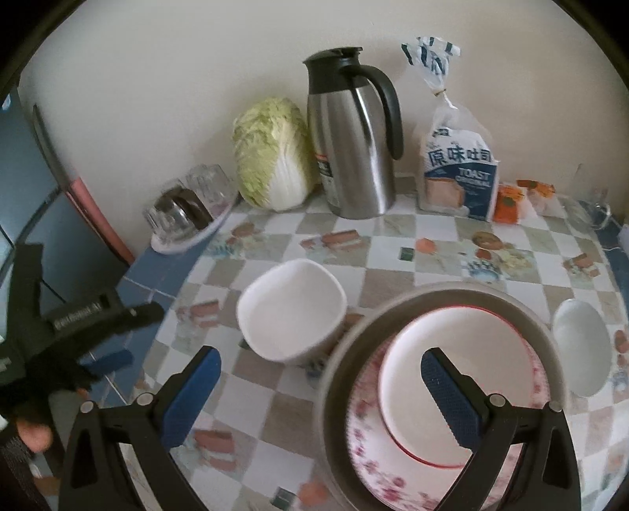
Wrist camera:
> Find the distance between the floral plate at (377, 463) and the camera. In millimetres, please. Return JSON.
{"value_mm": 146}
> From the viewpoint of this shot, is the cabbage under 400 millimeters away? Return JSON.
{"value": true}
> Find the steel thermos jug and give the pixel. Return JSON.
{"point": [354, 137]}
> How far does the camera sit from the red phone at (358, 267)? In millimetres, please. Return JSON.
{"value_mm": null}
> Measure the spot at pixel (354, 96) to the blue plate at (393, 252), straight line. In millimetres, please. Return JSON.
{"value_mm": null}
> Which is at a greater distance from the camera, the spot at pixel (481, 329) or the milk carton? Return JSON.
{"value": null}
